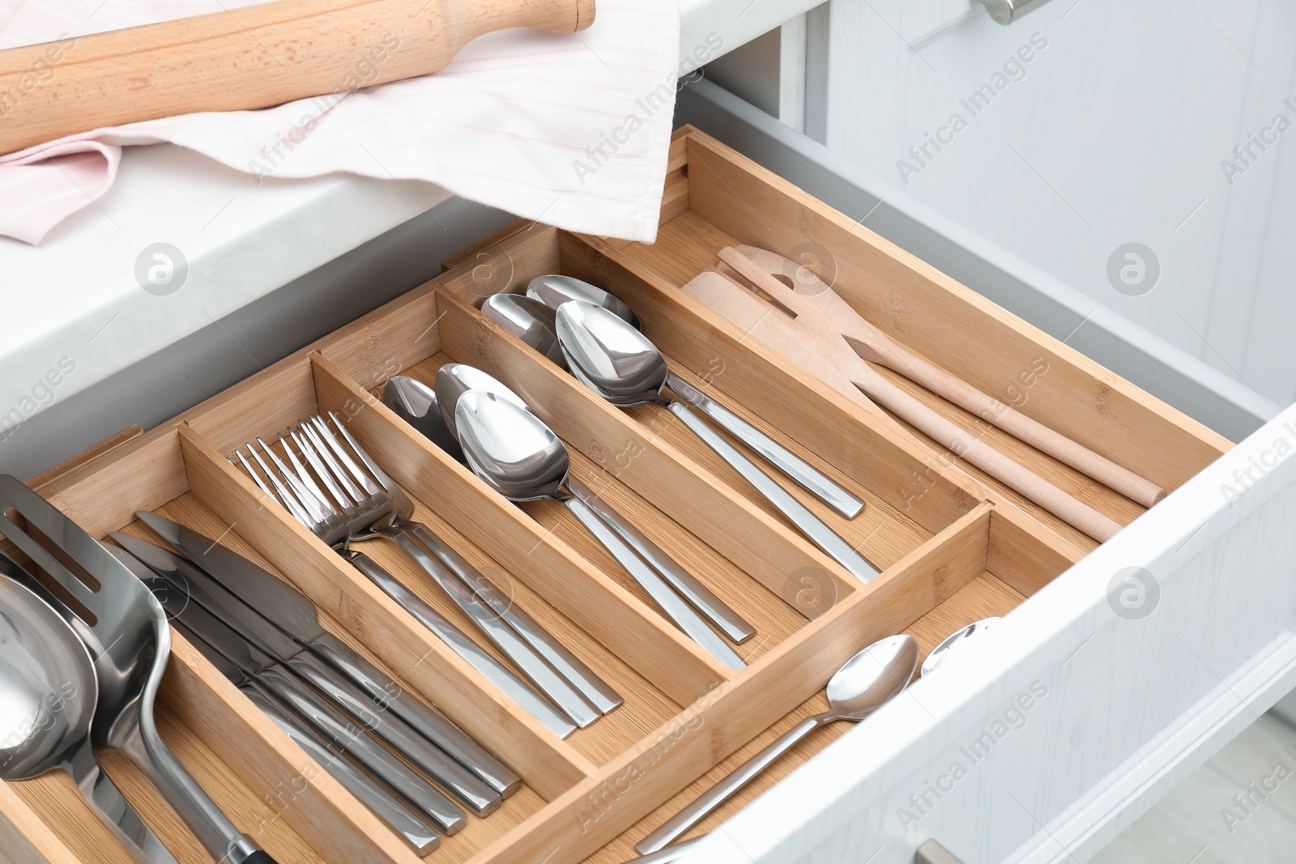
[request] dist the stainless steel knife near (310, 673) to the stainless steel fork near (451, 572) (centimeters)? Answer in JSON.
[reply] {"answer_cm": 7.6}
